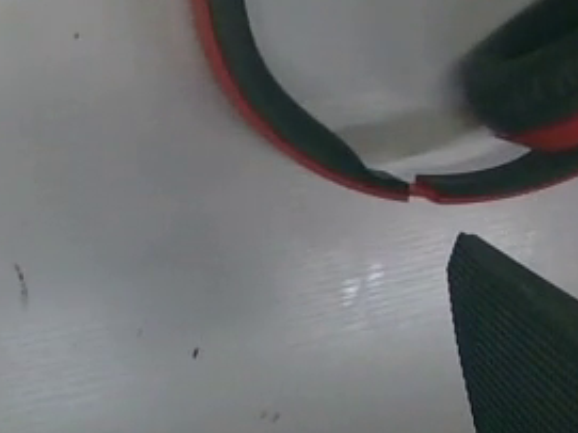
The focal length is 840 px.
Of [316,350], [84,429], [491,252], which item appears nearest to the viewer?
[491,252]

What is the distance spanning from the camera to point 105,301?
32.3cm

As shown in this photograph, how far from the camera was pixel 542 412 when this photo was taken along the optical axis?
0.363 feet

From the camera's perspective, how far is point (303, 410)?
1.197 ft

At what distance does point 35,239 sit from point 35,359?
4.7 cm

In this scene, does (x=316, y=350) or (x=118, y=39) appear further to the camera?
(x=316, y=350)

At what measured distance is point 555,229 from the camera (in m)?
0.39

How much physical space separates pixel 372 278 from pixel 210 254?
0.240 ft

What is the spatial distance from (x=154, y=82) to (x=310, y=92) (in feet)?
0.21

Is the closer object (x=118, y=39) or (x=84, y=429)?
(x=118, y=39)

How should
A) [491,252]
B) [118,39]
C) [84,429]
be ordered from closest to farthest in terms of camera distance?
[491,252] → [118,39] → [84,429]

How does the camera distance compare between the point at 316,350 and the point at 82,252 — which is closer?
the point at 82,252

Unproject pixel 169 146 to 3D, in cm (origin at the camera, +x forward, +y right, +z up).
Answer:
(31.9, -4.6, 2.7)

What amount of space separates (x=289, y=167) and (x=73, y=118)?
88 mm

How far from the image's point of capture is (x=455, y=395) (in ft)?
1.28

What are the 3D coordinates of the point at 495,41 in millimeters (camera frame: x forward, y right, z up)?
(349, 86, 73)

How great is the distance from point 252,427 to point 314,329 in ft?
0.16

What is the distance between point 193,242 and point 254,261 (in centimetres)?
2.8

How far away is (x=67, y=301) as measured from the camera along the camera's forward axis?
318 millimetres

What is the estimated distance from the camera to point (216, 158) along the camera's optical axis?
327 millimetres

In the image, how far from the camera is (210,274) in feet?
1.10

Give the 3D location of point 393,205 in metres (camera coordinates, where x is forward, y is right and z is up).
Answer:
(0.359, 0.044, 0.005)

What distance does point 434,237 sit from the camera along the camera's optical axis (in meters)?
0.37
